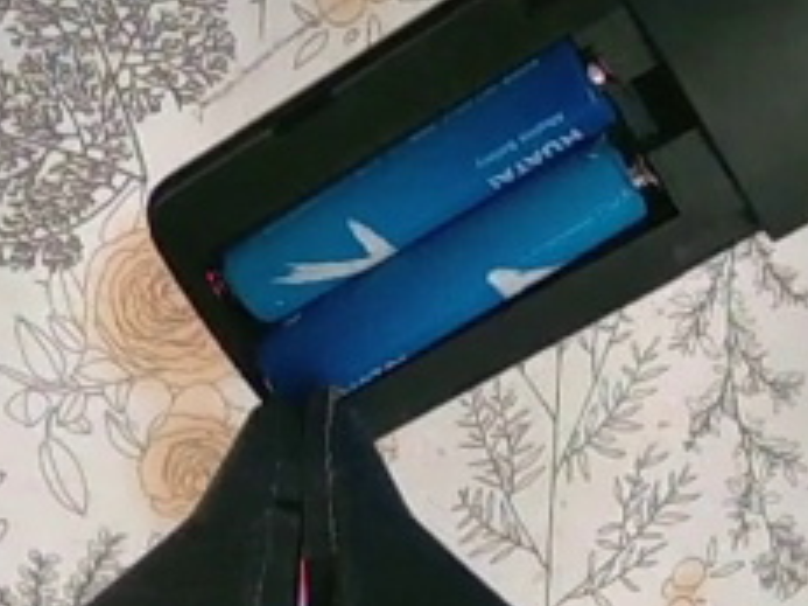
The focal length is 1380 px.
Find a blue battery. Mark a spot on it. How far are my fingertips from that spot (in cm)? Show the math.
Where the fingertips would meet: pixel (306, 431), depth ≈ 14.9 cm
Blue battery: pixel (547, 106), depth ≈ 13.3 cm
Forward = object depth - fingertip depth = 13.3 - 14.9 = -1.6 cm
Right of the fingertips ≈ 2.3 cm
Down from the fingertips ≈ -3.3 cm
Total distance = sqrt(forward^2 + right^2 + down^2) = sqrt((-1.6)^2 + 2.3^2 + (-3.3)^2) = 4.3 cm
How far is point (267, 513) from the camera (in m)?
0.108
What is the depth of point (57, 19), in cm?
29.7
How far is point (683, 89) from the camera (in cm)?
12.9
